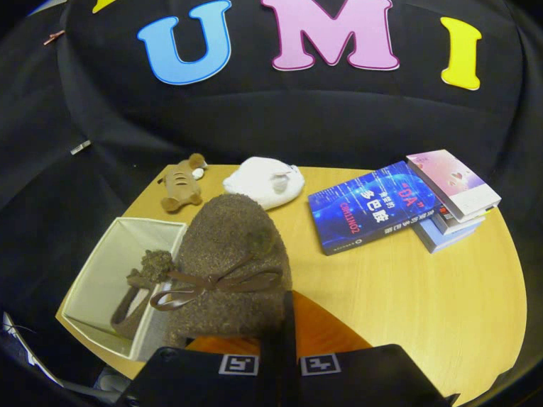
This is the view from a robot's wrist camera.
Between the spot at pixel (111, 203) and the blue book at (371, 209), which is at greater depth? The spot at pixel (111, 203).
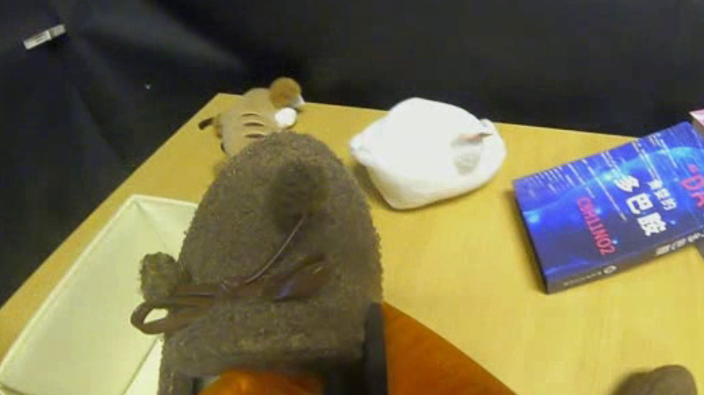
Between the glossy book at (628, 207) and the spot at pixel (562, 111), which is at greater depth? The spot at pixel (562, 111).
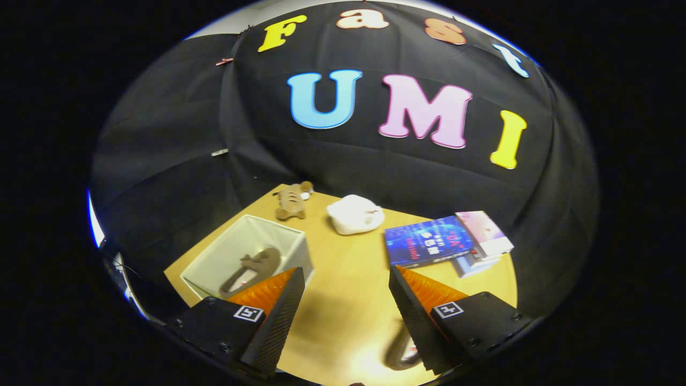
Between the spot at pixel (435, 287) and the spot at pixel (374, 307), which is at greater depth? The spot at pixel (374, 307).
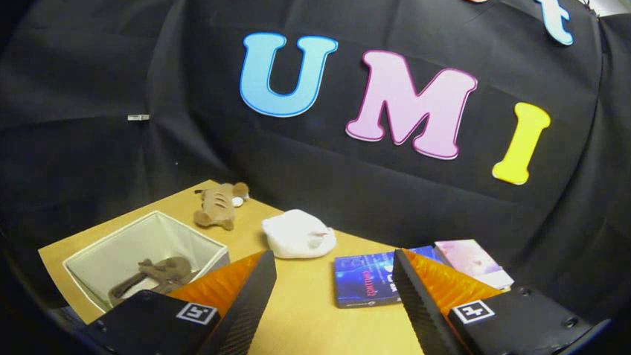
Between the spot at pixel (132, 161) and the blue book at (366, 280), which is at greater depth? The spot at pixel (132, 161).
